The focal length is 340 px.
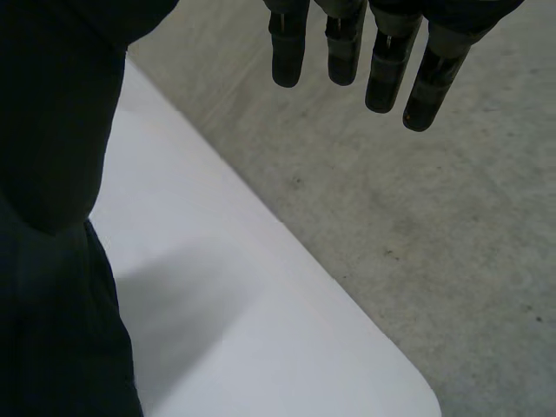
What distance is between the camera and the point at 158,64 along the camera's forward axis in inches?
26.20

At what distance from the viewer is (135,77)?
637 mm

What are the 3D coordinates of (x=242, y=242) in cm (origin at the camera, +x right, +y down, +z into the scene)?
(-4.8, 5.6, 51.9)

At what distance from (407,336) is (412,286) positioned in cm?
9.6

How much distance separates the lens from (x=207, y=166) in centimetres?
59.8

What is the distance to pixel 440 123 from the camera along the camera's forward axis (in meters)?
0.539

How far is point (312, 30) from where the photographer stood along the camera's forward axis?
57.2 cm

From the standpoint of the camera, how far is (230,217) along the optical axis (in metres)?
0.544

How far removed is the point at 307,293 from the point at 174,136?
13.62 inches

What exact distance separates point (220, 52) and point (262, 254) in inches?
14.90

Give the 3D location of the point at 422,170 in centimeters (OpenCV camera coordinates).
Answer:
(24.1, -5.7, 55.8)

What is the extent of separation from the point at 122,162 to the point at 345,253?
1.300 feet

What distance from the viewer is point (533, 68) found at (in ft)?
1.609

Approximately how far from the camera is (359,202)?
59.6 centimetres

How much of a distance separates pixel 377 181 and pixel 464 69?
211 millimetres

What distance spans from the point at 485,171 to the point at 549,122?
106mm

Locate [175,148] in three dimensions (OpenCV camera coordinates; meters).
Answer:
(-0.166, -0.096, 0.569)

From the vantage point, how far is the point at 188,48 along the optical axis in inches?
25.26
